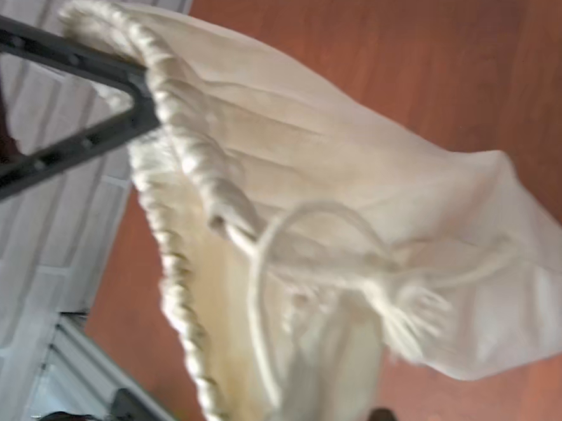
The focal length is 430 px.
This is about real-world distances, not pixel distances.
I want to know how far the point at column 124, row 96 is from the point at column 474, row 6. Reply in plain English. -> Measured point to point, the point at column 124, row 96 and the point at column 474, row 6 are 34.0 centimeters apart.
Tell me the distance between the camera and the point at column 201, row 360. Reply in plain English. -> From the lens, the point at column 201, row 360 is about 14.0 centimeters away.
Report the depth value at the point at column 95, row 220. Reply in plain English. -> The point at column 95, row 220 is at a depth of 73.0 centimeters.
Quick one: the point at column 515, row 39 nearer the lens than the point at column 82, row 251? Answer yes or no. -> Yes
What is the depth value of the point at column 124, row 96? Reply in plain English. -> From the viewpoint of this photo, the point at column 124, row 96 is 15.9 centimeters away.
